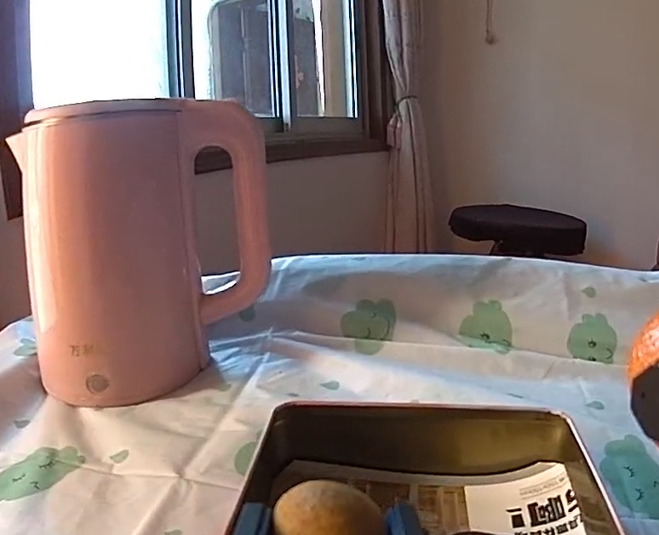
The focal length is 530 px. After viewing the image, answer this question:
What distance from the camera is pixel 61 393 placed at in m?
0.338

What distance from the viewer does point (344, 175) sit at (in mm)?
2094

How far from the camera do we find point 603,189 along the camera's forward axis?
2244 millimetres

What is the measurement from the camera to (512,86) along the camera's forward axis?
2355 millimetres

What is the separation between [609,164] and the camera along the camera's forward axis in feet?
7.228

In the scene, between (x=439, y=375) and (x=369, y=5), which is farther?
(x=369, y=5)

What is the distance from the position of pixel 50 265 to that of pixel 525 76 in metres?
2.476

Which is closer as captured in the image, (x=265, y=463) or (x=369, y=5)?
(x=265, y=463)

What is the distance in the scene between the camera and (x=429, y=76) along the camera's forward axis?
8.097 ft

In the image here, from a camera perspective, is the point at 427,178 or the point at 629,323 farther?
the point at 427,178

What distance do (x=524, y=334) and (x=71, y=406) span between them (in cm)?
35.5

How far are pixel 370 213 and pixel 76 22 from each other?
1525 mm

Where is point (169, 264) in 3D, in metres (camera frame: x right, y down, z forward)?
(-0.111, -0.005, 0.353)

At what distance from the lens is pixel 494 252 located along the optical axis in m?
2.152

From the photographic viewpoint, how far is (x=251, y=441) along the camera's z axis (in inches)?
11.39

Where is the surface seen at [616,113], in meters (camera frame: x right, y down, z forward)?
(1.325, -0.800, 2.128)

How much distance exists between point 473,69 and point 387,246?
3.336ft
